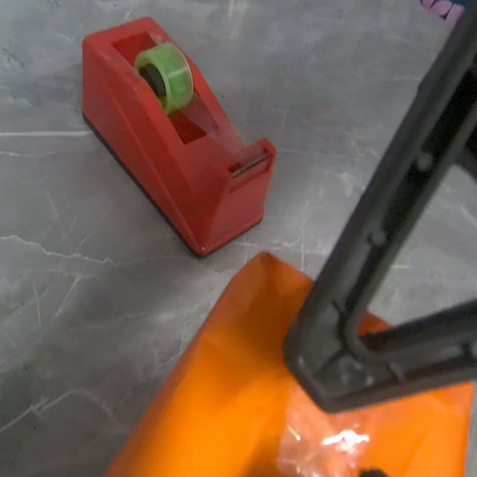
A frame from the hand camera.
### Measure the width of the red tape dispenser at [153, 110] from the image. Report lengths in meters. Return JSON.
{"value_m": 0.076}

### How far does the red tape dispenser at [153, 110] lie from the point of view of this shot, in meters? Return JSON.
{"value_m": 0.281}

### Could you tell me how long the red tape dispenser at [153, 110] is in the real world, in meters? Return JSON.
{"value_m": 0.164}

